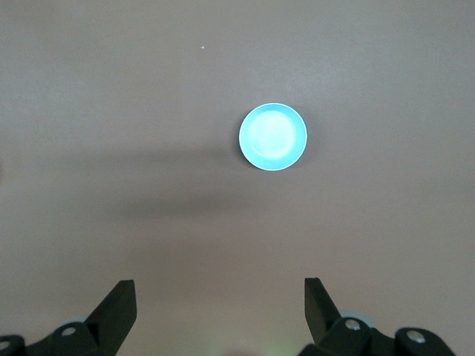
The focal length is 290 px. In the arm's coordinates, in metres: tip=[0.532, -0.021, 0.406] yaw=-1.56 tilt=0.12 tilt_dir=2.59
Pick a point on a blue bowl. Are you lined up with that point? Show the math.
Blue bowl: pixel (274, 138)
Where the gripper would land: (245, 164)
Gap right in the image ≈ 0.056 m
Gap up in the image ≈ 0.051 m
Image right, in the arm's axes = (cos(yaw), sin(yaw)) = (cos(-1.56), sin(-1.56)) = (0.011, -1.000)
Image up, in the arm's axes = (-sin(yaw), cos(yaw)) = (1.000, 0.011)
Move = gap right * image right + gap up * image up = 0.056 * (0.011, -1.000) + 0.051 * (1.000, 0.011) = (0.052, -0.055) m
Goal = tip + move = (0.532, -0.021) + (0.052, -0.055) = (0.584, -0.076) m
Length of the move = sqrt(0.052^2 + (-0.055)^2) = 0.076 m
Lined up (within 0.02 m)? 0.076 >= 0.02, so no
